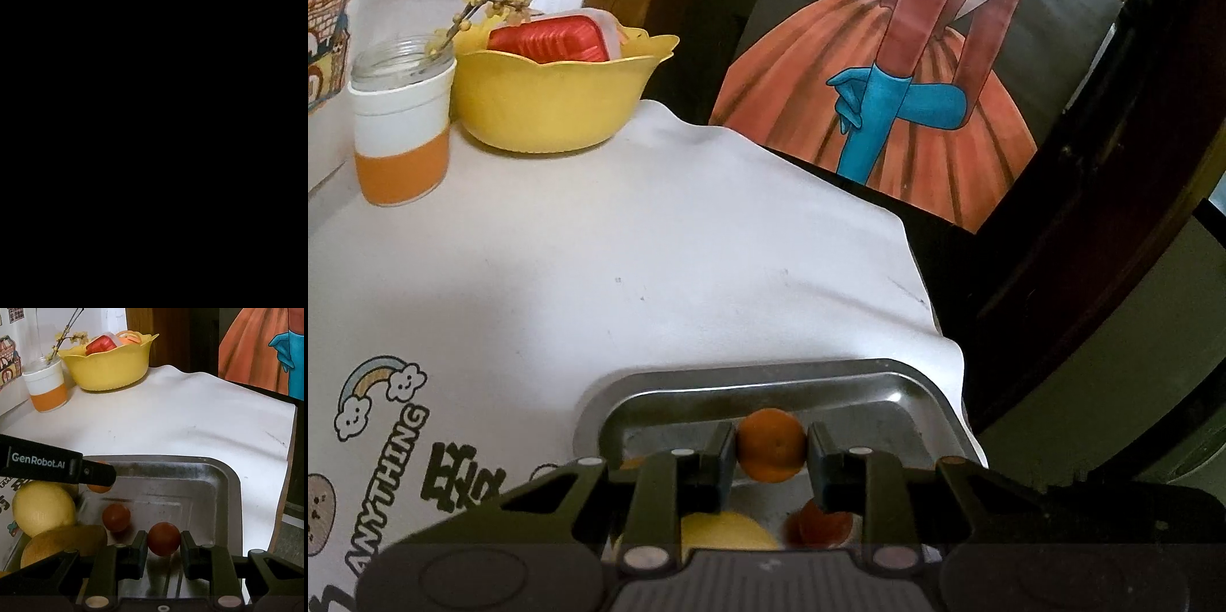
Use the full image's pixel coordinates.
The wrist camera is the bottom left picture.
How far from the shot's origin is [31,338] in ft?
1.260

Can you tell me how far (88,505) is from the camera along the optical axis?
22.3 centimetres

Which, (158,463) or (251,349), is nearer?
(158,463)

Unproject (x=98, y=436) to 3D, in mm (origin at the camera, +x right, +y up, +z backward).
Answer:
(-80, 37, -333)

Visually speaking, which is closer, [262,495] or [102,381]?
[262,495]

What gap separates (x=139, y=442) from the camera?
30.9cm

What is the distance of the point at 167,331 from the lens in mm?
553

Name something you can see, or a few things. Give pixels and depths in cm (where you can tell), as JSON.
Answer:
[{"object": "brownish-orange fruit", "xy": [61, 543]}, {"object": "tray", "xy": [224, 485], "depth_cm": 20.4}, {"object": "white cloth", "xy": [191, 425], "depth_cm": 33.2}, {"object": "yellow bowl", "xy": [110, 364], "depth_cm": 39.6}, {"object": "red tomato", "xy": [163, 538], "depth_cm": 12.7}, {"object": "white-and-orange jar", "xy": [48, 387], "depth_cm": 39.5}]

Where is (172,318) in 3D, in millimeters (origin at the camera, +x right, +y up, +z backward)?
(52, 406, -551)

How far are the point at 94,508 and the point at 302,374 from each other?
0.689m

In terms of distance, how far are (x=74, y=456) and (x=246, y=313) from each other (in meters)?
0.681

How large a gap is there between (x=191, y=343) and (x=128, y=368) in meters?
0.386

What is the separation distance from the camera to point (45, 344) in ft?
1.382

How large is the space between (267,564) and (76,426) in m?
0.353

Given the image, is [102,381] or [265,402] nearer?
[265,402]

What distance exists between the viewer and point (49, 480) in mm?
111

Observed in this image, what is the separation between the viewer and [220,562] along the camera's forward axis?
0.077 meters

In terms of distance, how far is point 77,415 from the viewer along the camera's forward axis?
0.395m
